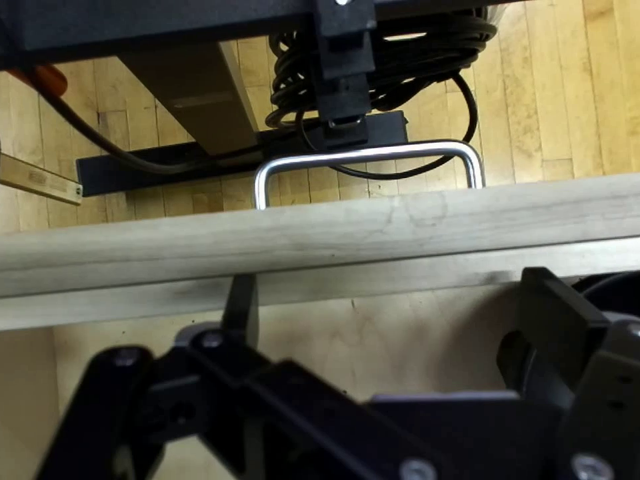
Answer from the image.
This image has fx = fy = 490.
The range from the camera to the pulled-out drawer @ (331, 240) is 155 millimetres.
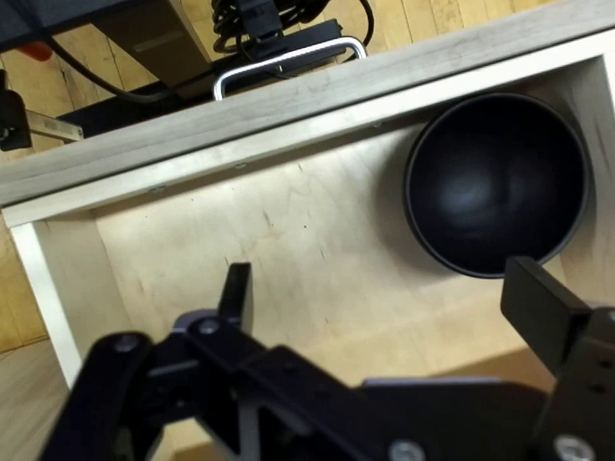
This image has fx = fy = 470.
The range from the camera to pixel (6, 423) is 566 millimetres.
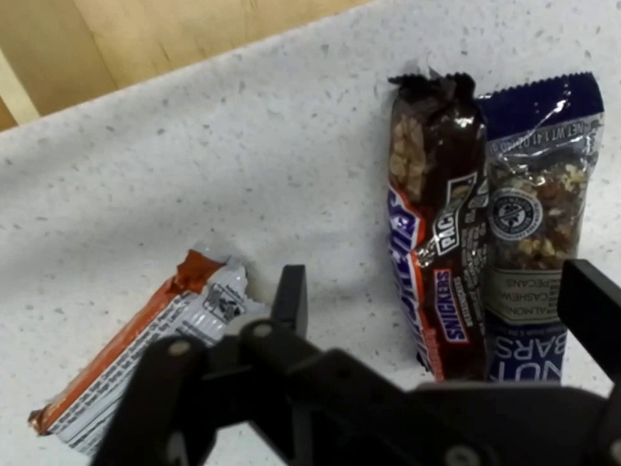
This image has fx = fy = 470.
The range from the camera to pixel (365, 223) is 186 millimetres.
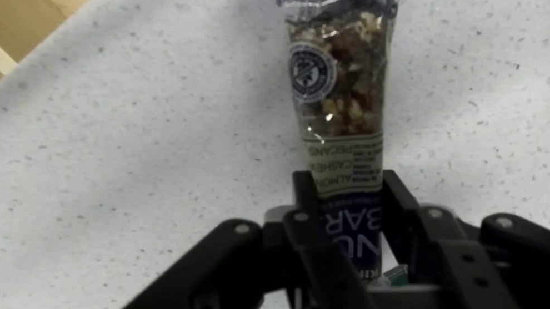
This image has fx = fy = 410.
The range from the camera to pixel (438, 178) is 209 millimetres.
